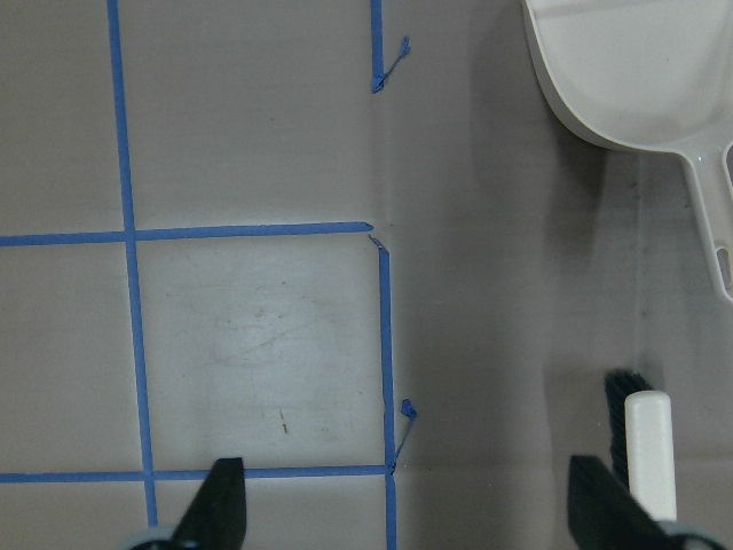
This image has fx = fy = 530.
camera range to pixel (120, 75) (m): 0.488
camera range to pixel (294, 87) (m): 0.487
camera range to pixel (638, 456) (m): 0.464
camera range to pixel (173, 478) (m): 0.528
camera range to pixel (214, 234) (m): 0.502
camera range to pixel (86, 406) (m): 0.522
